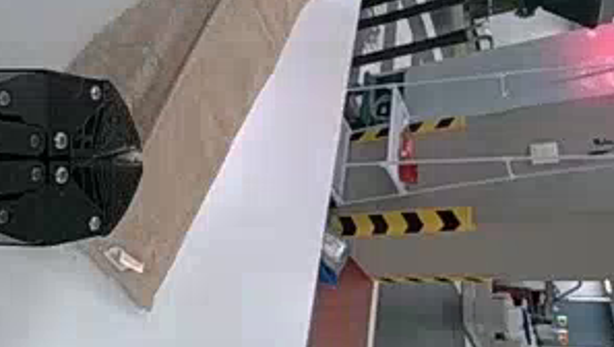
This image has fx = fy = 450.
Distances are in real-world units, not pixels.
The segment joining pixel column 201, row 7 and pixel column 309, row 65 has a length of 1 foot.
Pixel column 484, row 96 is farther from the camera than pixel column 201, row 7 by 7 feet.
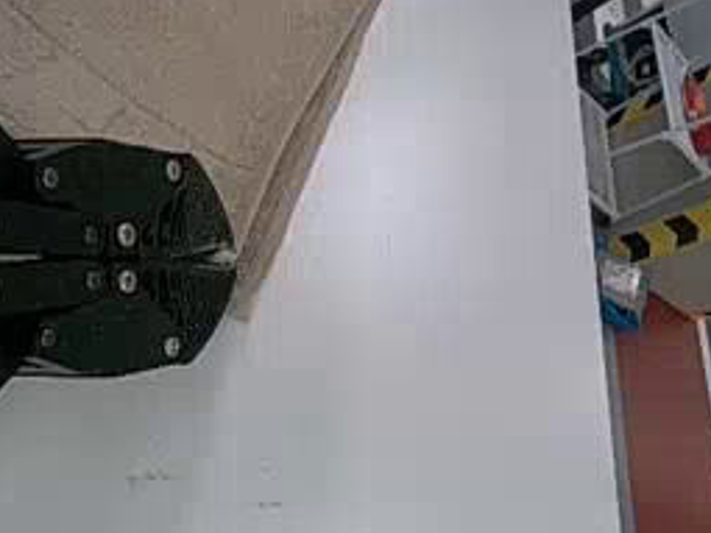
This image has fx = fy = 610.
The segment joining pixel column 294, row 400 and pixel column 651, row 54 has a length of 9 feet.
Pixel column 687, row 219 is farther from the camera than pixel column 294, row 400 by 6 feet.
